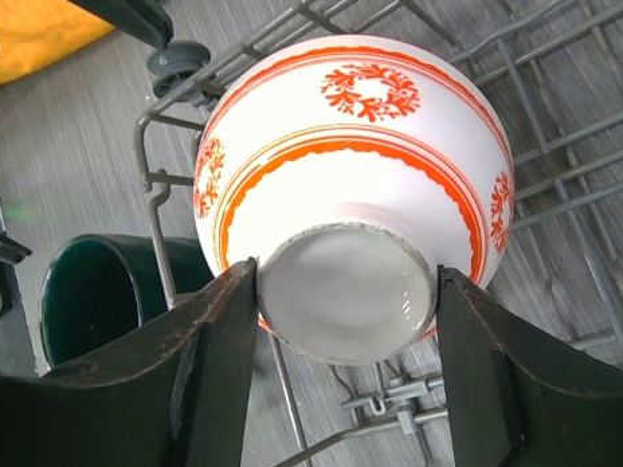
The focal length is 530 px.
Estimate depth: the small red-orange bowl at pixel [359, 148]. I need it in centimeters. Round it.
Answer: 14 cm
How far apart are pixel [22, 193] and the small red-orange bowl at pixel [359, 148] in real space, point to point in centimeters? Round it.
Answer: 44 cm
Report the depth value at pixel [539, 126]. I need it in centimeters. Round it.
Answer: 22 cm
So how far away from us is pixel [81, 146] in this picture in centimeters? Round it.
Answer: 44 cm
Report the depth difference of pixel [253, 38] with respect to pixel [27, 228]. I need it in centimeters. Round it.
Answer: -27 cm
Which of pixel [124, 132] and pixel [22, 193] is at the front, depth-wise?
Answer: pixel [124, 132]
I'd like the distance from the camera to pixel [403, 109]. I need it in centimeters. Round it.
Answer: 14 cm
